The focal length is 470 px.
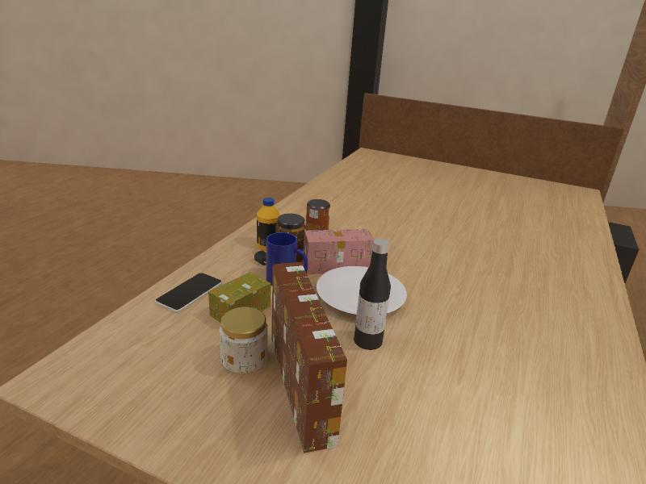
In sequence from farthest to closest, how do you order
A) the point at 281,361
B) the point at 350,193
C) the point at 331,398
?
the point at 350,193
the point at 281,361
the point at 331,398

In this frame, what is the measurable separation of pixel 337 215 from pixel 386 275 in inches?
26.56

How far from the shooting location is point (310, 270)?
1.200 m

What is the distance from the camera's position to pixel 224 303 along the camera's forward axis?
0.966 metres

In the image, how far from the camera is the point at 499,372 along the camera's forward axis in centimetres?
91.9

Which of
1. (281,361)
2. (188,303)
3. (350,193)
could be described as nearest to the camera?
(281,361)

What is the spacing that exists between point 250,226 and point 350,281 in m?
0.417

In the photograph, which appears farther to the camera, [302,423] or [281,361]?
[281,361]

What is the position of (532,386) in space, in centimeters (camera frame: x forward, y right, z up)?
(88.8, 39.6, -27.4)

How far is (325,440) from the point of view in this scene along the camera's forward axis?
0.726m

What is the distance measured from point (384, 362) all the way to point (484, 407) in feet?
0.642

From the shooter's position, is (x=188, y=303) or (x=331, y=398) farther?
(x=188, y=303)

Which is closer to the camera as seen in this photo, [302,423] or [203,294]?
[302,423]

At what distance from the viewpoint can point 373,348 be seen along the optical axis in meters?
0.954

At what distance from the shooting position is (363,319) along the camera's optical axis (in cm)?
92.7

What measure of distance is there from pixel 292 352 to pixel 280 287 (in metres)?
0.121

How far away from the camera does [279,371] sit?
2.896 feet

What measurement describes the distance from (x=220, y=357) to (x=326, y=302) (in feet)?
0.901

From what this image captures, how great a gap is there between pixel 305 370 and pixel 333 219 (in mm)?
893

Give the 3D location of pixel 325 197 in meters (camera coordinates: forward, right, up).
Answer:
(1.691, 0.010, 0.161)

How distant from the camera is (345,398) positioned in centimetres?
83.1

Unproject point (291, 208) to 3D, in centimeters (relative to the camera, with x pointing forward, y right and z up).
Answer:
(157.9, -10.7, 11.3)

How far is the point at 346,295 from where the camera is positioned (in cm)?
112.0
